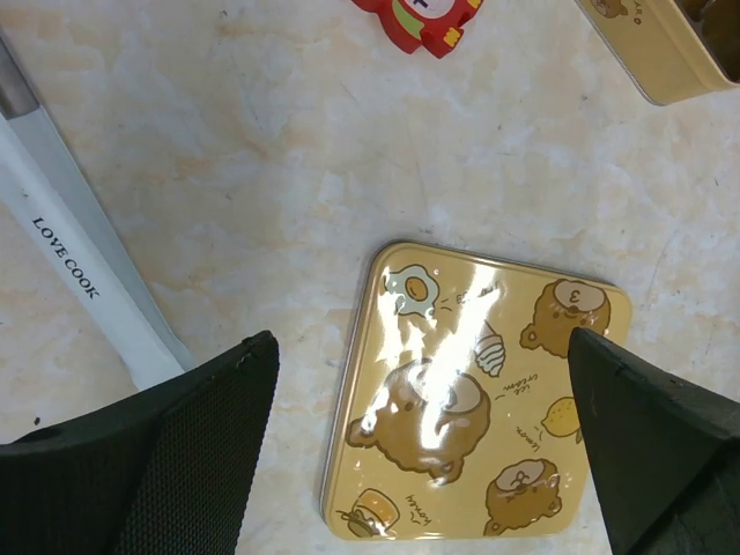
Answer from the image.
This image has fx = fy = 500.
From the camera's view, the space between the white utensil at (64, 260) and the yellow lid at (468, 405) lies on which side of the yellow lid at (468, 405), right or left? left
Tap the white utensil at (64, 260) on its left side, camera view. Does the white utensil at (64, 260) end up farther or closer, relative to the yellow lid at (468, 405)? closer
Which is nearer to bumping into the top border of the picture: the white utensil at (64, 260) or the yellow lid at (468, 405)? the white utensil
